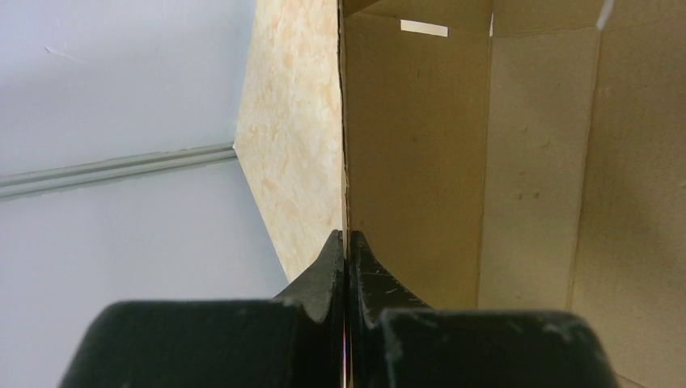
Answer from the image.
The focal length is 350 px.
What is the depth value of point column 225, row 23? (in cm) 50.9cm from the camera.
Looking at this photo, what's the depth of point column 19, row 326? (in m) Close to 0.507m.
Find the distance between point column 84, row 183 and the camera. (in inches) Estimated at 25.0in.
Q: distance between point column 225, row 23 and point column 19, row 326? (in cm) ~53.8cm
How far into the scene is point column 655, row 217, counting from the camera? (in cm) 15.9cm from the camera.
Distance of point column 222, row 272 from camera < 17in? Nope
